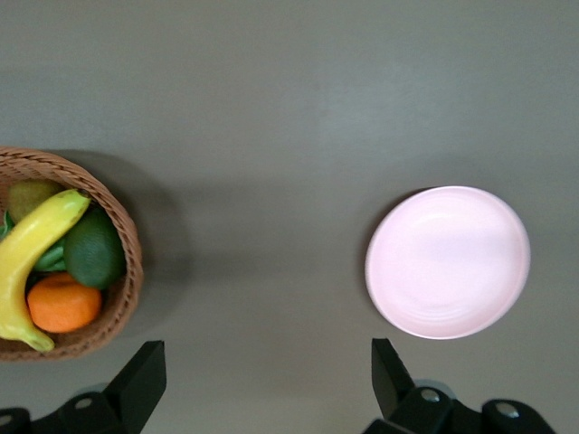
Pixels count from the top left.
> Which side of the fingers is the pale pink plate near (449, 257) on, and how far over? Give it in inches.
right: 8.4in
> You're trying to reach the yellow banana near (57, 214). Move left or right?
left
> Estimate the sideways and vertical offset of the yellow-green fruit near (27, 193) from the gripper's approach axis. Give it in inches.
left: 10.8in, then up: 2.4in
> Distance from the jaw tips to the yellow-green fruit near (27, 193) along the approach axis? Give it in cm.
~22.6cm
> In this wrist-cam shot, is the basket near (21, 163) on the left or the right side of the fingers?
left
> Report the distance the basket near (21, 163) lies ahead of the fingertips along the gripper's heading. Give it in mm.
~213mm
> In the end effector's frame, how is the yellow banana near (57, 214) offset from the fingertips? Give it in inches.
left: 8.9in, then up: 1.6in, then forward: 7.8in
